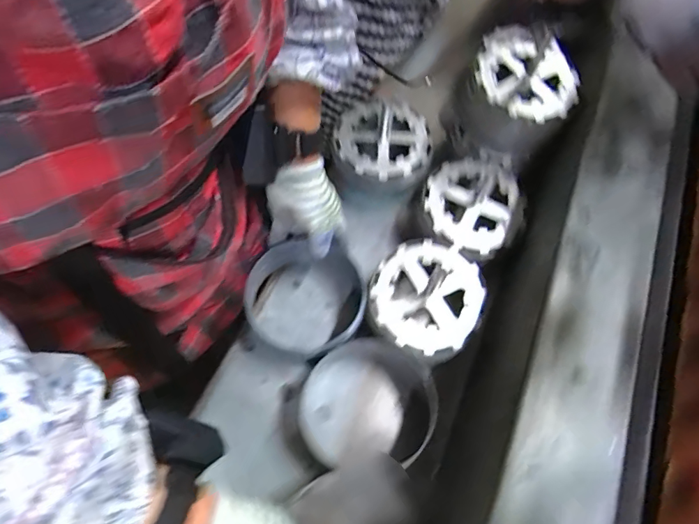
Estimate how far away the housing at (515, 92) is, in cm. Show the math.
Edge pixels: (516, 24), (516, 160)
Physical size ≈ 18.5 cm
Apparent size = 160 - 24 = 136 px
Focal length ≈ 450 px
Depth = focal length * physical size / apparent size = 450 * 18.5 / 136 = 61.2 cm
